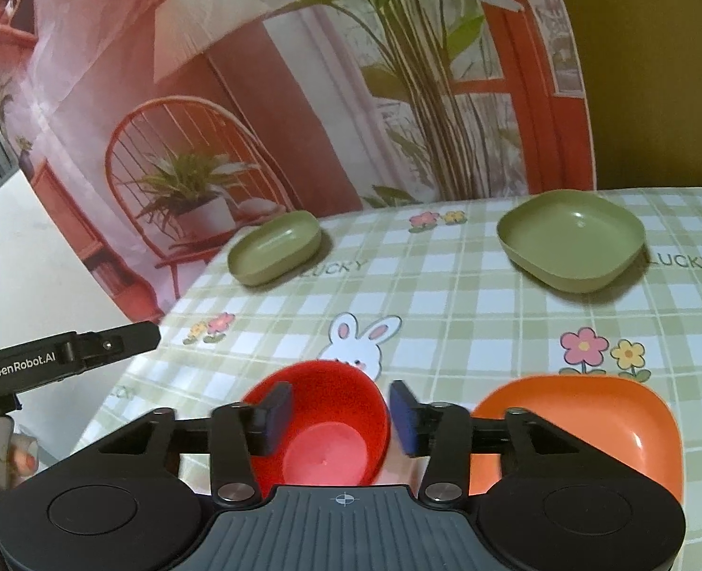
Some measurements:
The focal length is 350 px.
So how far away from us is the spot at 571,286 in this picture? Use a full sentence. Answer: From the lens, the spot at 571,286 is about 26.5 cm away.
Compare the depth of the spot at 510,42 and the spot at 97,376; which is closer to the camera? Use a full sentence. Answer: Between the spot at 97,376 and the spot at 510,42, the nearer to the camera turns out to be the spot at 510,42.
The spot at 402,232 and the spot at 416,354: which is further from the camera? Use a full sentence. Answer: Between the spot at 402,232 and the spot at 416,354, the object deeper in the scene is the spot at 402,232.
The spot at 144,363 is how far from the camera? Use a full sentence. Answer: Along the camera's viewing axis, the spot at 144,363 is 45.4 cm out.
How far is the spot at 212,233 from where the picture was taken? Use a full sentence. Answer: From the viewpoint of this photo, the spot at 212,233 is 75.8 cm away.
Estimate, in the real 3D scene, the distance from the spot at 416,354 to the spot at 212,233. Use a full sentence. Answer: The straight-line distance between the spot at 416,354 and the spot at 212,233 is 61.4 cm.
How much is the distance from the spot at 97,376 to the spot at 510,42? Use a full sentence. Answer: The direct distance between the spot at 97,376 and the spot at 510,42 works out to 150.9 cm.
